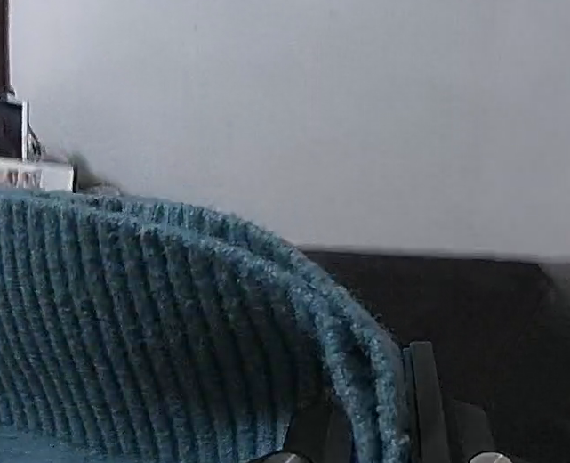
Does point 163,83 lie farther from the camera than point 555,256? Reply YES or NO.
Answer:
YES.
Of point 270,117 and point 22,64, which has the smaller depth? Reply in plain English.
Answer:
It looks like point 270,117 is nearer.
point 397,82 or point 503,299 nearer to camera
Reply in plain English.
Answer:
That's point 503,299.
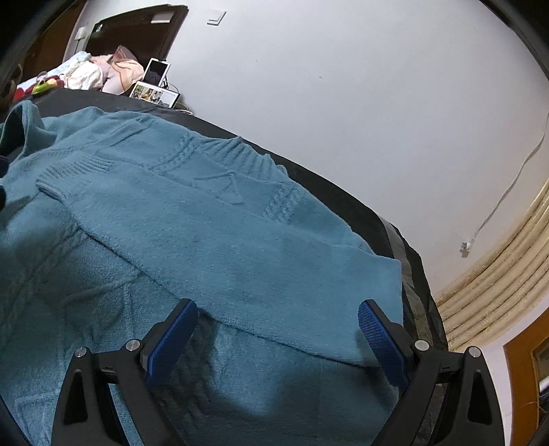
Does point 155,149 lie farther from the camera than point 210,263? Reply YES or NO.
Answer:
YES.
Of point 279,321 and point 446,163, which has the smaller depth? Reply in plain English.
Answer:
It looks like point 279,321 is nearer.
point 304,354 or point 324,90 nearer to camera
Reply in plain English.
Answer:
That's point 304,354.
